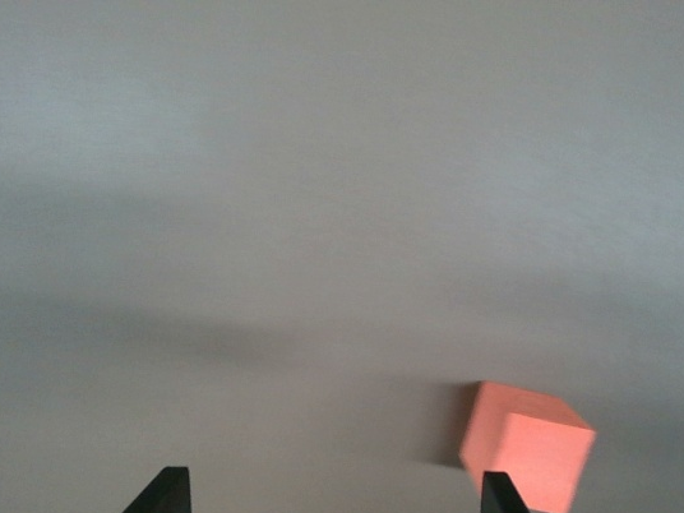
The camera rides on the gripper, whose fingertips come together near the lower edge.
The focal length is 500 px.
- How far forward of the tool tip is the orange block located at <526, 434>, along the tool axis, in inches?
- 6 inches.
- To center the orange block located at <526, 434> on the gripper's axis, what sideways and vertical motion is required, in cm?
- Right by 11 centimeters, down by 3 centimeters.
